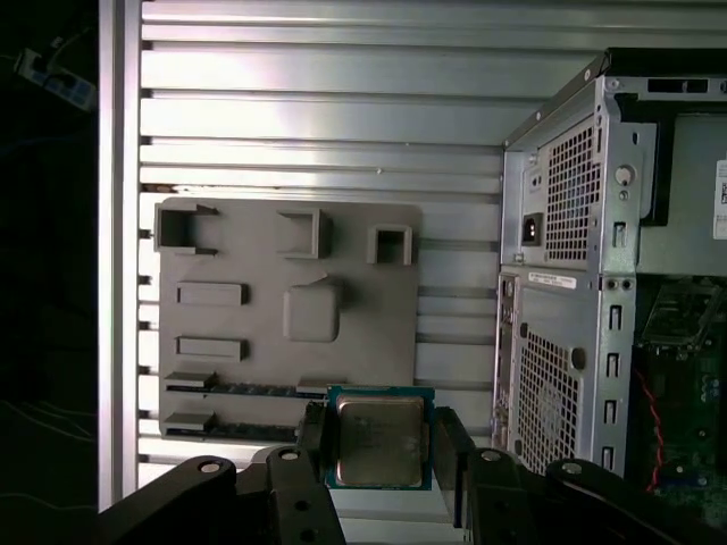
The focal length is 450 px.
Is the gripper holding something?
Yes, it is holding something between its fingers.

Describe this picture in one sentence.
A black gripper holds a square computer chip over a ribbed metal surface, with a grey moulded plate and an open computer case nearby.

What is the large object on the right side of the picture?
An open PC case

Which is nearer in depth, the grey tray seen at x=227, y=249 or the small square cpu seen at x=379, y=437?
small square cpu

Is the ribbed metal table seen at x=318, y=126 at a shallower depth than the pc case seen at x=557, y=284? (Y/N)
N

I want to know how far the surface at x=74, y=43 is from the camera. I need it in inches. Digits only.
47.3

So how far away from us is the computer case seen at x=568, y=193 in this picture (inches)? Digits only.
10.8

